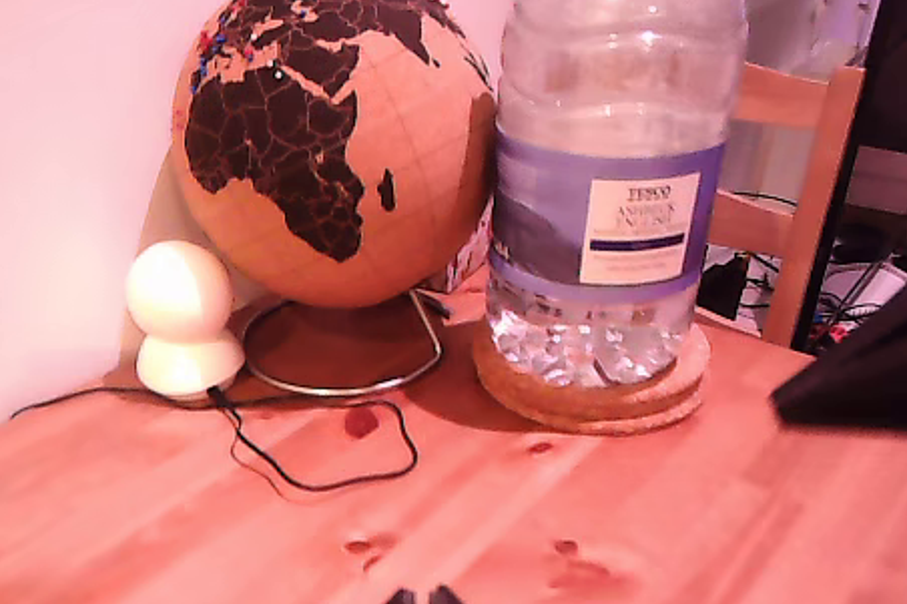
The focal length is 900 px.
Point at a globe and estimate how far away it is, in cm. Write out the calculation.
Position in the image: (338, 127)
Endpoints: (173, 121), (489, 147)
Apparent size = sqrt((489 - 173)^2 + (147 - 121)^2) = 317 px
Actual size ≈ 22.5 cm
Depth = focal length * actual size / apparent size = 900 * 22.5 / 317 = 63.9 cm
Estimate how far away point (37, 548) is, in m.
0.569
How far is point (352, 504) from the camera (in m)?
0.603
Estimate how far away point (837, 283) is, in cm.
167.6
